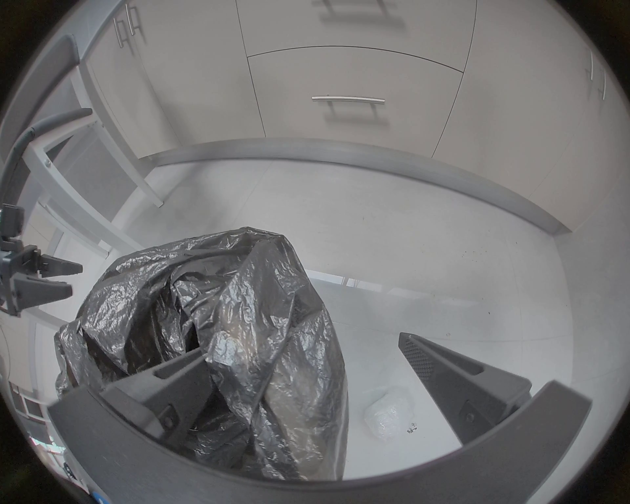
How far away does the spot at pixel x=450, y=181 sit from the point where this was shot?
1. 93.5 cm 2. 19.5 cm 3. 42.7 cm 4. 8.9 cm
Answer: 3
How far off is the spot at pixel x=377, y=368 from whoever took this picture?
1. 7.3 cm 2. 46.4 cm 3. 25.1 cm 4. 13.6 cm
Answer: 3
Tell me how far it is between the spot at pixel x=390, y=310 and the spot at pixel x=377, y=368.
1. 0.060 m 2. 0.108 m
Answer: 2
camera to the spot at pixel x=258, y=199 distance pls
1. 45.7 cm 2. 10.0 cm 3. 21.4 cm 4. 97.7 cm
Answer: 1
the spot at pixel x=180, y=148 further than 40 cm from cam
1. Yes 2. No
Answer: 1
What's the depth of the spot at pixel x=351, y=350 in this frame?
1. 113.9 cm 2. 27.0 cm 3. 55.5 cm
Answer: 2
